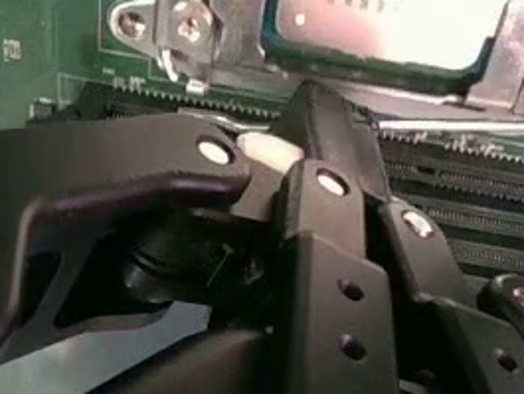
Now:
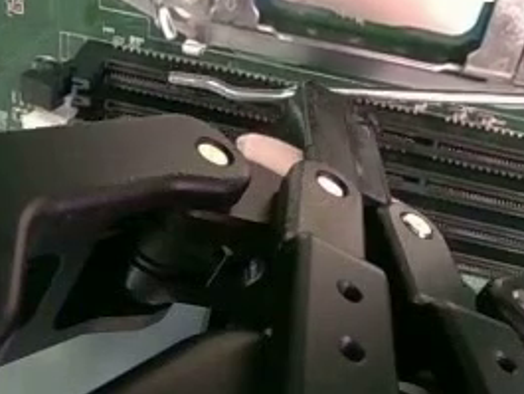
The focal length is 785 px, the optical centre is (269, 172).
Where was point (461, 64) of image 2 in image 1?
[463, 96]
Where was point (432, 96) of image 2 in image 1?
[432, 124]
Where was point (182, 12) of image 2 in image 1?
[186, 54]
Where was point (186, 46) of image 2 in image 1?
[190, 86]
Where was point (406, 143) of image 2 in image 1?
[406, 171]
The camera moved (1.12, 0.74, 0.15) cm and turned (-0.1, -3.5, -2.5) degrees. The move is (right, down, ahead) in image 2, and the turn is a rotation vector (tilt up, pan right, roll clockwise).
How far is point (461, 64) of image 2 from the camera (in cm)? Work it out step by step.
Same point in image 1: (463, 96)
Lens distortion: small
Without the rotation = (463, 96) rotated by (0.1, 3.5, 2.5) degrees = (518, 103)
Disparity in x = 518 − 461 = 57 px
Pixels from centre = 518 − 269 = 249 px
Depth = (focal length × move right − pixels from centre × move ahead) / disparity = (785 × 1.12 − 249 × 0.15) / 57 = (879.2 − 37.35) / 57 = 841.85 / 57 = 14.8 cm
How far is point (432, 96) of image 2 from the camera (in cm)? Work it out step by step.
Same point in image 1: (432, 124)
Lens distortion: small
Without the rotation = (432, 124) rotated by (0.1, 3.5, 2.5) degrees = (485, 130)
Disparity in x = 485 − 432 = 53 px
Pixels from centre = 485 − 269 = 216 px
Depth = (focal length × move right − pixels from centre × move ahead) / disparity = (785 × 1.12 − 216 × 0.15) / 53 = (879.2 − 32.4) / 53 = 846.8 / 53 = 16.0 cm
